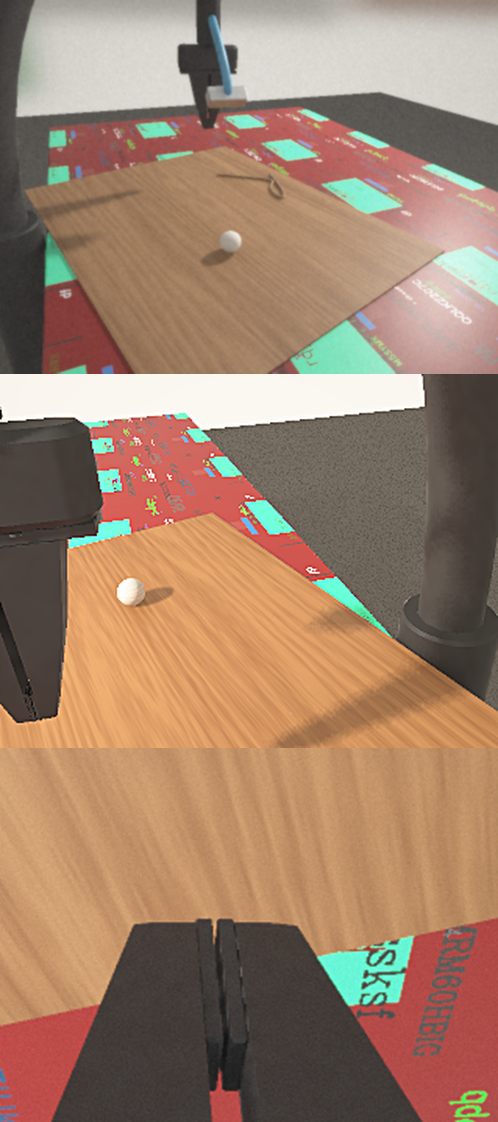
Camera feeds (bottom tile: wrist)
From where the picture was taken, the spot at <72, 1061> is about 0.302 meters away.
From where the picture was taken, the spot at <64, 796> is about 0.203 meters away.
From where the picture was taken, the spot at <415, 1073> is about 0.329 meters away.
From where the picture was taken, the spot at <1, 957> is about 0.248 meters away.
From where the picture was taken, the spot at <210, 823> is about 0.216 meters away.
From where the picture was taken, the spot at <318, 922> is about 0.252 meters away.
